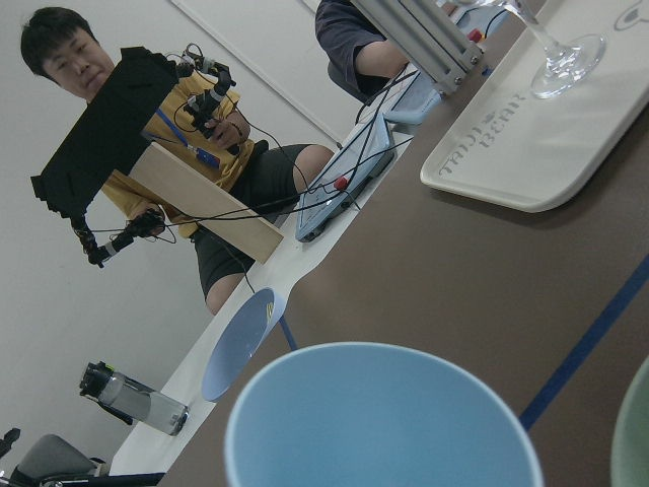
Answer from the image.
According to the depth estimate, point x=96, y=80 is 1.51 m from the camera.
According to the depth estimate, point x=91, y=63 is 1.49 m from the camera.
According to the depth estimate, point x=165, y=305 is 2.41 m from the camera.
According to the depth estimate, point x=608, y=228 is 0.29 m from the camera.
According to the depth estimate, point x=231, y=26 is 2.23 m from the camera.
